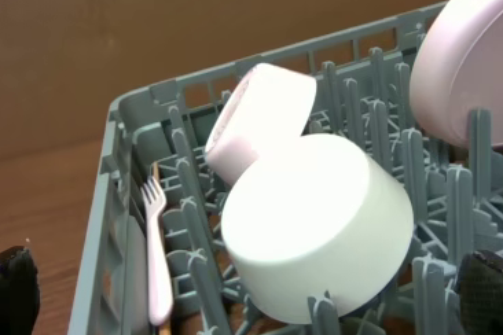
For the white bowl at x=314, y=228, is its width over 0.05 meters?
yes

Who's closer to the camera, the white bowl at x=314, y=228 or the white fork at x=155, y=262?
white bowl

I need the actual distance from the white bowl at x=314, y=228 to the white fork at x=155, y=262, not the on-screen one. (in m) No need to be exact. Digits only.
0.14

